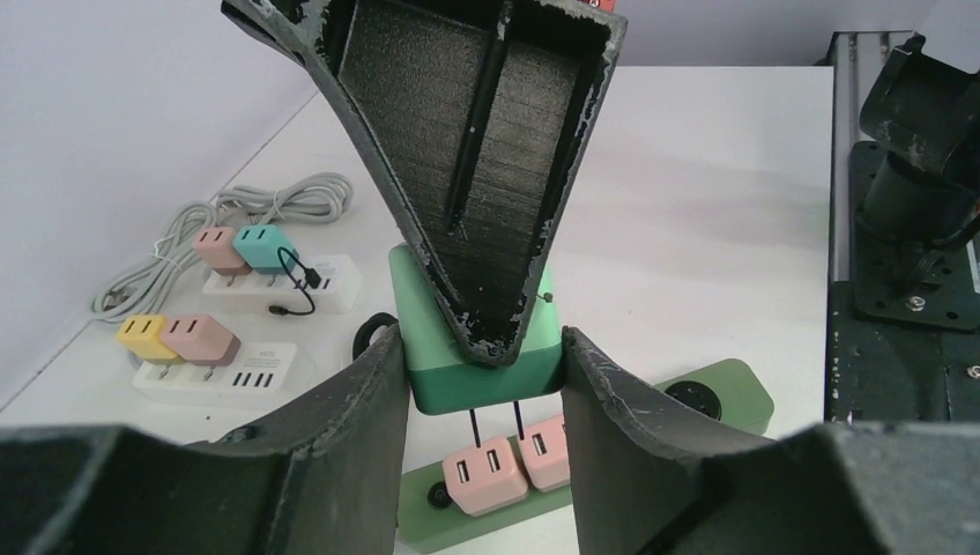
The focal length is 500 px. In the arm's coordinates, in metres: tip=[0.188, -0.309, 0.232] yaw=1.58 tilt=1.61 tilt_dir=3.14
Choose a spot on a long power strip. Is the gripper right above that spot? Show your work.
Long power strip: at (271, 375)
Where the gripper would land: (487, 338)
Error right in the image ≈ -0.228 m
Error up in the image ≈ 0.128 m, ignoring height (the point only appears below the landing spot because of the viewpoint)
Image right, in the arm's axes = (cos(yaw), sin(yaw)) = (cos(1.58), sin(1.58)) = (-0.009, 1.000)
Image up, in the arm's axes = (-sin(yaw), cos(yaw)) = (-1.000, -0.009)
Move = error right × image right + error up × image up = -0.228 × (-0.009, 1.000) + 0.128 × (-1.000, -0.009) = (-0.126, -0.229) m
Target = tip + move = (0.188, -0.309) + (-0.126, -0.229) = (0.062, -0.538) m
Length of the move = √((-0.126)² + (-0.229)²) = 0.261 m
Lined up (within 0.02 m)? 0.261 ≥ 0.02, so no
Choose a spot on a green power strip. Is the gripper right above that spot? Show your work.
Green power strip: at (433, 528)
Where the gripper would land: (487, 338)
Error right in the image ≈ -0.080 m
Error up in the image ≈ 0.003 m
Image right, in the arm's axes = (cos(yaw), sin(yaw)) = (cos(1.58), sin(1.58)) = (-0.009, 1.000)
Image up, in the arm's axes = (-sin(yaw), cos(yaw)) = (-1.000, -0.009)
Move = error right × image right + error up × image up = -0.080 × (-0.009, 1.000) + 0.003 × (-1.000, -0.009) = (-0.002, -0.080) m
Target = tip + move = (0.188, -0.309) + (-0.002, -0.080) = (0.186, -0.389) m
Length of the move = √((-0.002)² + (-0.080)²) = 0.080 m
Lined up (within 0.02 m)? 0.080 ≥ 0.02, so no
